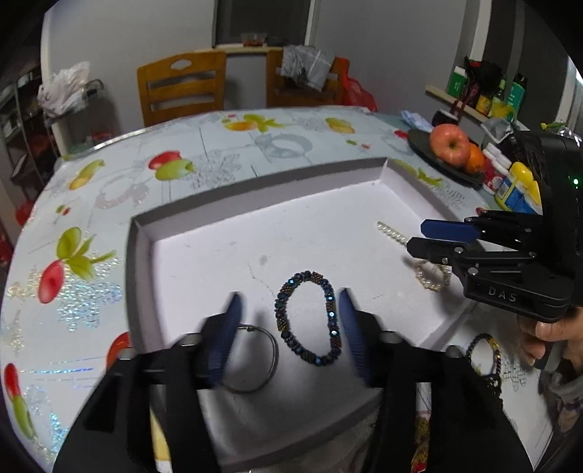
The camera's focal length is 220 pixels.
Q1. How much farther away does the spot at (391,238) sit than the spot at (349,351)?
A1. 7.5 cm

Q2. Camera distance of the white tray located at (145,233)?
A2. 16.7 cm

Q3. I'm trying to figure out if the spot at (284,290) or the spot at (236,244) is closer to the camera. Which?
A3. the spot at (284,290)

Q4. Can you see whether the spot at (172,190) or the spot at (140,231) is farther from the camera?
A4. the spot at (172,190)

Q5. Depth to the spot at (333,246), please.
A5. 19.8 cm

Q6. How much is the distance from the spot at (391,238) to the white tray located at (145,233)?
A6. 23.5 cm

